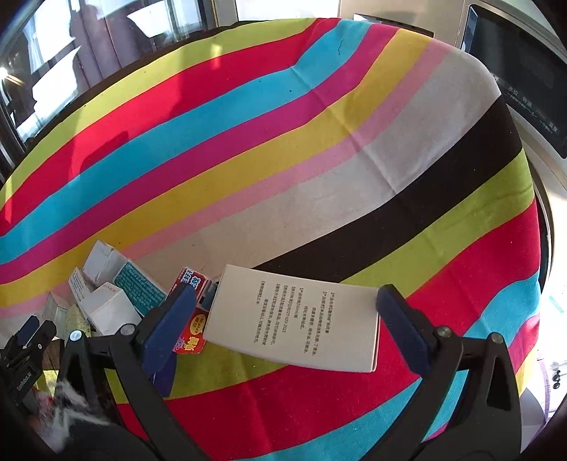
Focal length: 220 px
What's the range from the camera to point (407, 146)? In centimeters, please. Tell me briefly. The range from the camera to point (407, 146) is 18.2 cm.
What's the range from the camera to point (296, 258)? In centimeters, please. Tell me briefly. The range from the camera to point (296, 258) is 18.4 cm.
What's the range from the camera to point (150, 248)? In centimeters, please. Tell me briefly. The range from the camera to point (150, 248) is 19.8 cm.
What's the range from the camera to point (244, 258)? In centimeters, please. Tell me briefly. The range from the camera to point (244, 258) is 18.7 cm.
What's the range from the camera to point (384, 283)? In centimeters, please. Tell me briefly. The range from the camera to point (384, 283) is 16.5 cm.
